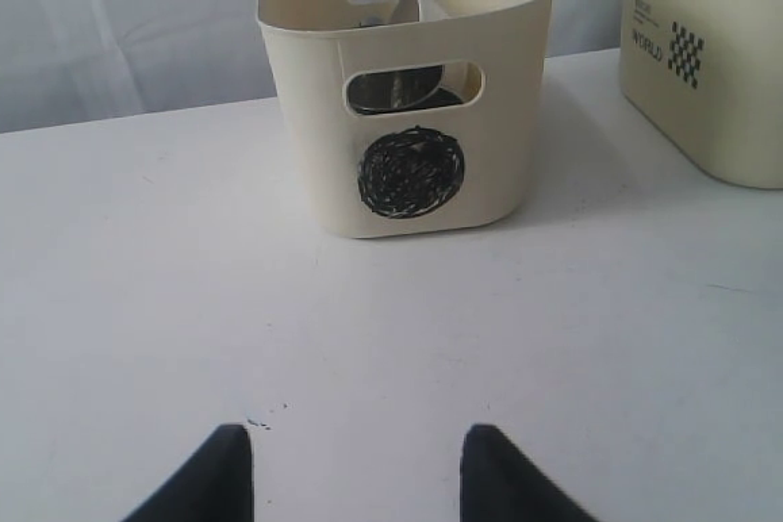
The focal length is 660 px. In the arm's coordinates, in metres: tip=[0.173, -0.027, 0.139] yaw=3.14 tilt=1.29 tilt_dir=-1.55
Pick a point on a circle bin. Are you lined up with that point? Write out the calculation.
Circle bin: pixel (311, 162)
Where the gripper would land if lowered straight down: below the image
Offset right in the image: about -0.028 m
Offset up in the image: about 0.286 m
Image right, in the arm's axes = (cos(yaw), sin(yaw)) = (cos(3.14), sin(3.14)) = (-1.000, 0.002)
Image up, in the arm's axes = (-sin(yaw), cos(yaw)) = (-0.002, -1.000)
Move = offset right * image right + offset up * image up = -0.028 * (-1.000, 0.002) + 0.286 * (-0.002, -1.000) = (0.027, -0.286) m
Goal = tip + move = (0.173, -0.027) + (0.027, -0.286) = (0.200, -0.313) m
Length of the move = sqrt(0.027^2 + (-0.286)^2) = 0.287 m
Lined up (within 0.02 m)? 0.287 >= 0.02, so no
